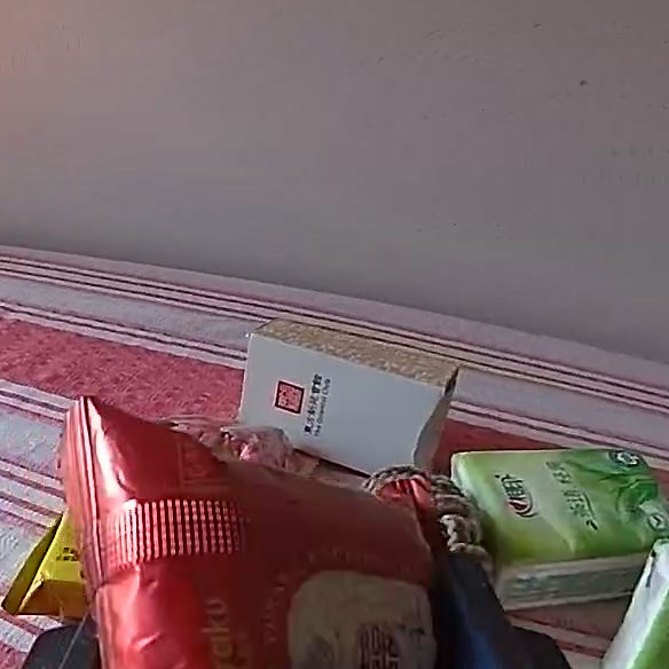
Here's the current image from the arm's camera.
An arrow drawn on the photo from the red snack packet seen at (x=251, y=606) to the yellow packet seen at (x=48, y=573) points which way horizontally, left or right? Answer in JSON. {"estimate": "left"}
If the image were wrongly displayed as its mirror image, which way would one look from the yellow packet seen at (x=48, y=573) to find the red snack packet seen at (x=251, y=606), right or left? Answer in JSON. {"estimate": "left"}
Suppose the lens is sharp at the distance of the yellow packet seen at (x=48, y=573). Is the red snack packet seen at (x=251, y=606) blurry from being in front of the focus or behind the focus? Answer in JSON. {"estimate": "in front of the focus"}
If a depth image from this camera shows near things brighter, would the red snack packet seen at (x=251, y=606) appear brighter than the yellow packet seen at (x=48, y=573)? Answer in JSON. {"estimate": "yes"}
